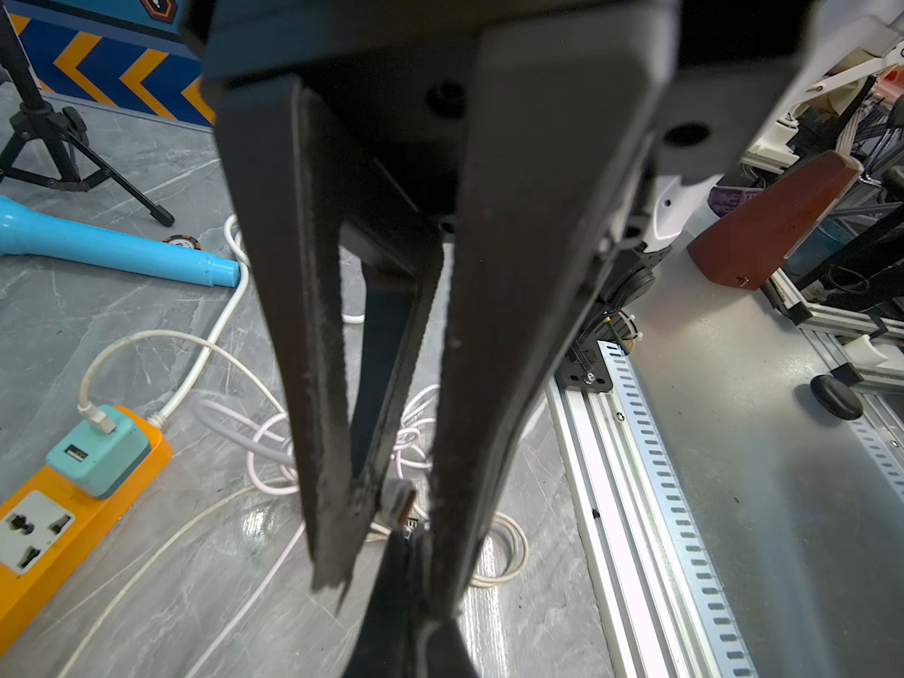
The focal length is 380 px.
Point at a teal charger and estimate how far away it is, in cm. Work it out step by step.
Pixel: (96, 457)
Endpoints: (74, 427), (126, 477)
Apparent size = √((126 − 74)² + (477 − 427)²) = 72 px
Physical size ≈ 4.3 cm
Distance from the camera = focal length × physical size / apparent size = 380 × 4.3 / 72 = 22.7 cm
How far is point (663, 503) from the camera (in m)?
0.386
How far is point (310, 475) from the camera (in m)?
0.068
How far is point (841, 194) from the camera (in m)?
0.535
